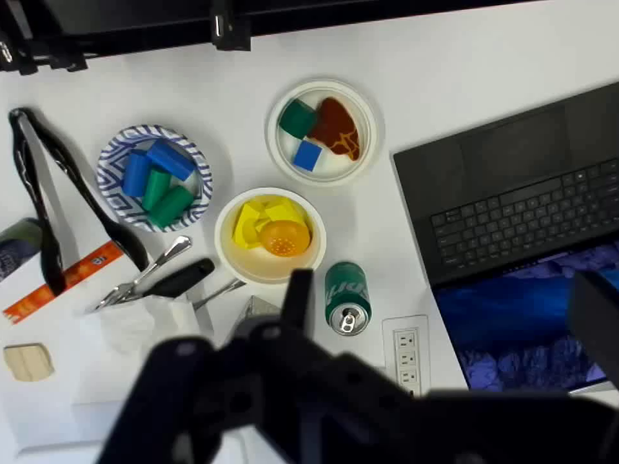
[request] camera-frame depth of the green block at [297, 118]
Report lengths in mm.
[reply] around 646 mm
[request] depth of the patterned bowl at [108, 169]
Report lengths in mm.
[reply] around 647 mm
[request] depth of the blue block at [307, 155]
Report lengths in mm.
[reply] around 672 mm
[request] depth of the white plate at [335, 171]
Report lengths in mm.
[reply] around 697 mm
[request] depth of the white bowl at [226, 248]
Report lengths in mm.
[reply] around 677 mm
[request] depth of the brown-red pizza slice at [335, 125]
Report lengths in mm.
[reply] around 666 mm
